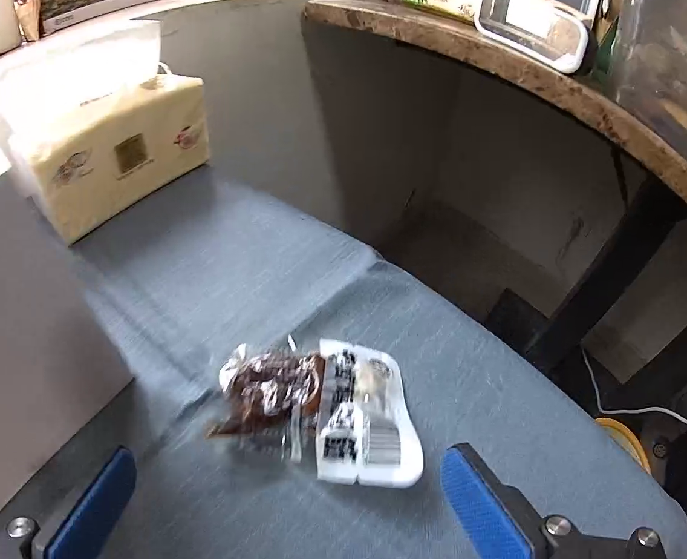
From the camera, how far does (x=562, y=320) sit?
2.350 feet

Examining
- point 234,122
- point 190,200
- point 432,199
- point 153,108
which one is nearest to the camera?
point 153,108

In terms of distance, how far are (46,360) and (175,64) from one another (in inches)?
13.85

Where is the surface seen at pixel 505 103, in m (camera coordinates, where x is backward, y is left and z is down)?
(-0.895, -0.465, -0.504)

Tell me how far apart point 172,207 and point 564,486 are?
0.301 meters

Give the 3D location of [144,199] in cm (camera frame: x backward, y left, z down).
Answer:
(-24.8, 14.6, -6.5)

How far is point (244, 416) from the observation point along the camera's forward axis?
0.444 ft

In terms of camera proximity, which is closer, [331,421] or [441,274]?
[331,421]

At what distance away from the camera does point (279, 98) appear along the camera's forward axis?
18.96 inches

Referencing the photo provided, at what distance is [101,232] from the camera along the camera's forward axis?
0.220 meters

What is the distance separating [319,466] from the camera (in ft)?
0.423

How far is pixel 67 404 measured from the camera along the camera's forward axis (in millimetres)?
117

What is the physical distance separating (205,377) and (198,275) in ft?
0.220

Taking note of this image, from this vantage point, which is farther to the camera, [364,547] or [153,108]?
[153,108]

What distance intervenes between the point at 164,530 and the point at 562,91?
1.481 ft

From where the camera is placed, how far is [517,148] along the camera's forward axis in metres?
0.953

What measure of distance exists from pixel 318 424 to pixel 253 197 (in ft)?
0.579

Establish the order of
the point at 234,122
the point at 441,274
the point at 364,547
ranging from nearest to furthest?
the point at 364,547 → the point at 234,122 → the point at 441,274

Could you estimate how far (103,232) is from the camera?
0.724 feet

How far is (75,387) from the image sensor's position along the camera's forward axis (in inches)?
4.68

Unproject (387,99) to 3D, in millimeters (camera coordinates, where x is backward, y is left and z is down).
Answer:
(-706, -100, -374)

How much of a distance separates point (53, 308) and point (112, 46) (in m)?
0.204

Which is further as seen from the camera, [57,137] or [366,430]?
[57,137]
